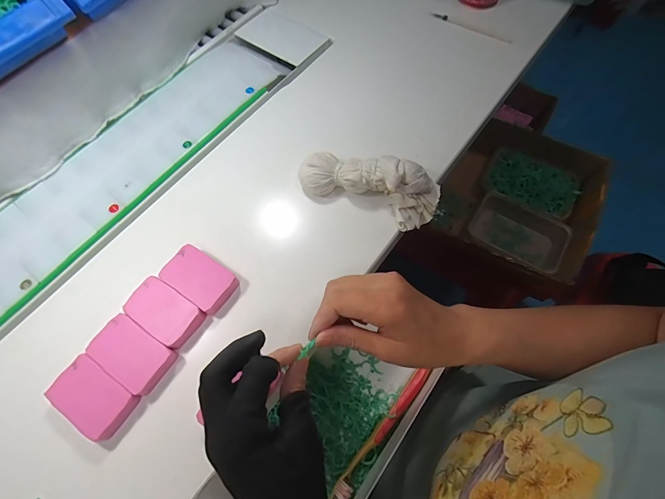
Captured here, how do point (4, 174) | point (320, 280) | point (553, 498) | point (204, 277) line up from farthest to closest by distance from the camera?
point (320, 280)
point (4, 174)
point (204, 277)
point (553, 498)

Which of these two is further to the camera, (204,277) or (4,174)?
(4,174)

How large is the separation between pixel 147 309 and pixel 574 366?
1.274 ft

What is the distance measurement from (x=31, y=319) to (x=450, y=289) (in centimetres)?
69.9

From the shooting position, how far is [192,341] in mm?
343

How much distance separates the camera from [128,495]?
11.36 inches

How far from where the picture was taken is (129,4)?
16.11 inches

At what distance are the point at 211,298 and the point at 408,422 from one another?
0.263 m

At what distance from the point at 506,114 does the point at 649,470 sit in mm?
1431

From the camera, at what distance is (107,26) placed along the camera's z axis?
40.0 cm

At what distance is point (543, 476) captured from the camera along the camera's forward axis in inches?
8.10

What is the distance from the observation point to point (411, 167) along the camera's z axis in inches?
14.22

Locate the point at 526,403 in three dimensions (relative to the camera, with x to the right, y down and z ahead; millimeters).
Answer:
(149, 118, 266)

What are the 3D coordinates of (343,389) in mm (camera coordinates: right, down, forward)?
(13, 170, 418)

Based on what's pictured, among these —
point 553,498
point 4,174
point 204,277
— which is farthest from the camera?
point 4,174

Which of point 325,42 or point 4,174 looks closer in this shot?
point 4,174

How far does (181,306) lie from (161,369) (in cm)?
5.9

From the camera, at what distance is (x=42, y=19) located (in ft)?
1.118

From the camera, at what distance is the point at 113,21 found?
0.402 meters

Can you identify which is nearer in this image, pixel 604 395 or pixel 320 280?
pixel 604 395

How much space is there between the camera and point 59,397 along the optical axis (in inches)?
12.15

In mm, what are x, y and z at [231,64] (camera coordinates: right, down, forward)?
(-146, -268, 500)

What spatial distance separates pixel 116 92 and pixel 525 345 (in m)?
0.542
